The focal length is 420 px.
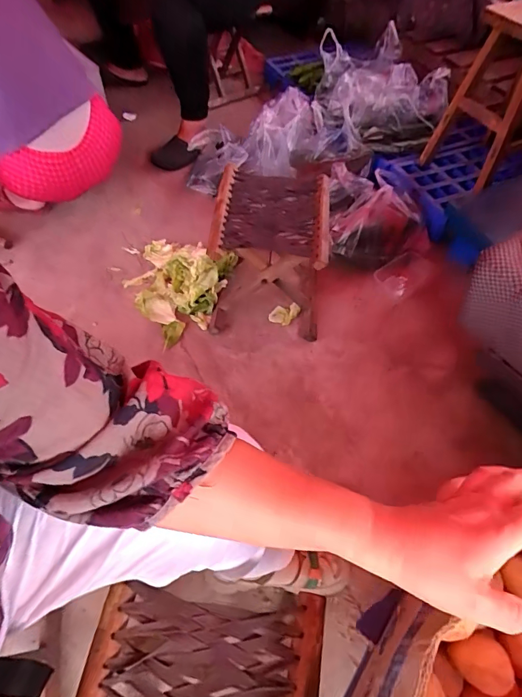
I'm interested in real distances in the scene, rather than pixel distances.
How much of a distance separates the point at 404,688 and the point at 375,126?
84.92 inches

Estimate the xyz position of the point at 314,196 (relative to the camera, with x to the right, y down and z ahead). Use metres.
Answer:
(0.138, -0.392, 1.095)

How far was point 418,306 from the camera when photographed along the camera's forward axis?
128.0cm

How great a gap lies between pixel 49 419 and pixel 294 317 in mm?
984

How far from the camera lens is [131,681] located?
0.46 m

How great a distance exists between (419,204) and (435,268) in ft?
1.06

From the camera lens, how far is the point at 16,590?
39.4 cm

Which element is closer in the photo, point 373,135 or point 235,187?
point 235,187

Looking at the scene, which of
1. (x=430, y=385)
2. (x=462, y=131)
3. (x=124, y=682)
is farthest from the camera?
(x=462, y=131)

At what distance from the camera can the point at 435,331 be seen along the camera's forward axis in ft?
4.06

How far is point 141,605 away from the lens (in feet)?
1.63

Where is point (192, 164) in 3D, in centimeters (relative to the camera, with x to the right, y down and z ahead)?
(-29.8, -80.2, 184.7)

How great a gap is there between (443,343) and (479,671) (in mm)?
904

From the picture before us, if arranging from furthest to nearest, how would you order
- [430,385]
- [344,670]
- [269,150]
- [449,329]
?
[269,150] → [449,329] → [430,385] → [344,670]

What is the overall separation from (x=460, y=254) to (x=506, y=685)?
4.025 feet

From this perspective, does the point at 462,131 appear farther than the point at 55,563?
Yes

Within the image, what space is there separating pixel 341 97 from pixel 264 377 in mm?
1690

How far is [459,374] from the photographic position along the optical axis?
1076 millimetres

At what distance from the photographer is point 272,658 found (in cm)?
47.3

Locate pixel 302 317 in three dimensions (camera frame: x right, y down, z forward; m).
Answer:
(0.116, -0.088, 1.196)

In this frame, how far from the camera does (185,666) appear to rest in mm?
474

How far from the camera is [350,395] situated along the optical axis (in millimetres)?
1054

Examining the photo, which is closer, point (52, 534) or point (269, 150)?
point (52, 534)
